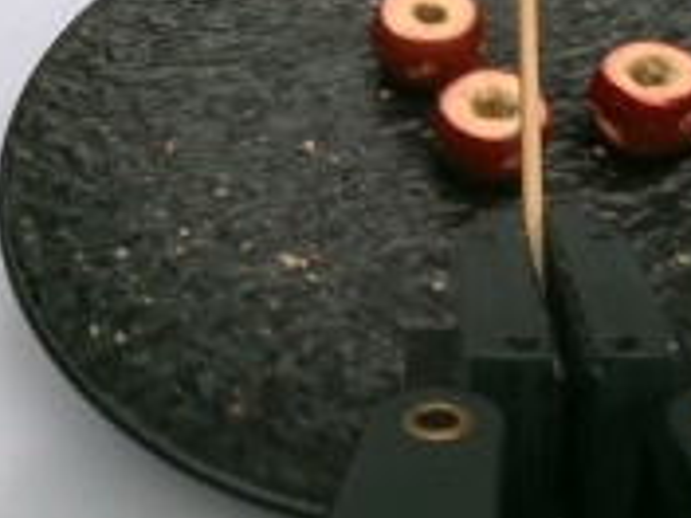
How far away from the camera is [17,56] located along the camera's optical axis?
263 mm

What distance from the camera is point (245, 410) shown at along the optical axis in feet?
0.559

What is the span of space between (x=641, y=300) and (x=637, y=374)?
1.2 cm

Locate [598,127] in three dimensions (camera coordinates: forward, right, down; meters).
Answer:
(0.219, 0.067, -0.035)

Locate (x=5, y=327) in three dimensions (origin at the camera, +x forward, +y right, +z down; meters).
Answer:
(0.206, -0.077, 0.016)

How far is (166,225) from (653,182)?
12.2 cm

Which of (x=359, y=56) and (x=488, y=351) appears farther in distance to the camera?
(x=359, y=56)

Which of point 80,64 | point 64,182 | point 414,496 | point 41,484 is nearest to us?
point 414,496

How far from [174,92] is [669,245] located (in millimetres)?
133

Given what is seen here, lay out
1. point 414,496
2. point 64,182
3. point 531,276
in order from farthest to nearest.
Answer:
1. point 64,182
2. point 531,276
3. point 414,496

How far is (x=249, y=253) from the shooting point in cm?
20.2

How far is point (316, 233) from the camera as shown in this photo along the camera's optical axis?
20.7 cm

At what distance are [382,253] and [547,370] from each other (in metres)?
0.129

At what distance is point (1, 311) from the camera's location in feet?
0.686

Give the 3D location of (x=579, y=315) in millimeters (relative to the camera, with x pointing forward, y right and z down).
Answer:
(80, 23, 5)

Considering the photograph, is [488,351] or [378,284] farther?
[378,284]

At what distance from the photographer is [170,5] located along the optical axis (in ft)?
0.805

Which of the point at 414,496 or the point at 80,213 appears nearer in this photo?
the point at 414,496

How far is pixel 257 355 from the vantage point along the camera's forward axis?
0.182 metres

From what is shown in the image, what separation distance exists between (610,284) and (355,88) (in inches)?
6.47

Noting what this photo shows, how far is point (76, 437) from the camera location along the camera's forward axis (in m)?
0.189

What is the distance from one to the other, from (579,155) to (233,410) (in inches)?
4.53

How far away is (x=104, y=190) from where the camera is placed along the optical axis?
20.6 centimetres
